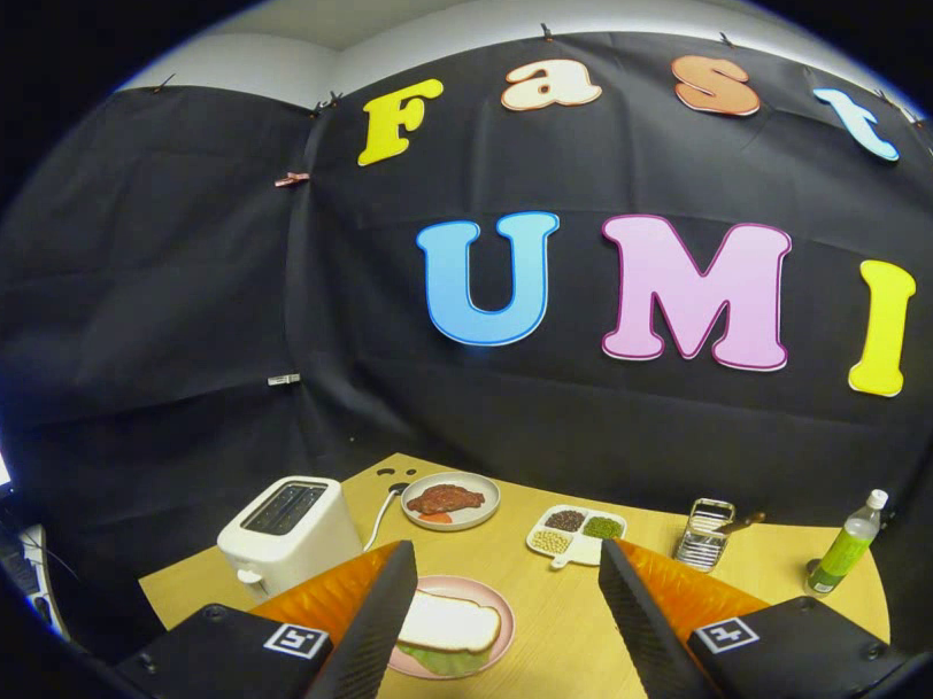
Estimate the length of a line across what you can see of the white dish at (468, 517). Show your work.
Real size ≈ 20.0 cm
Opposite edges: (400, 501), (498, 501)
Size in the image = 498 - 400 = 98 px
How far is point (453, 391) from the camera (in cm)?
89.3
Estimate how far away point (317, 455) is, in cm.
112.2
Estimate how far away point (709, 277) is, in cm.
57.1
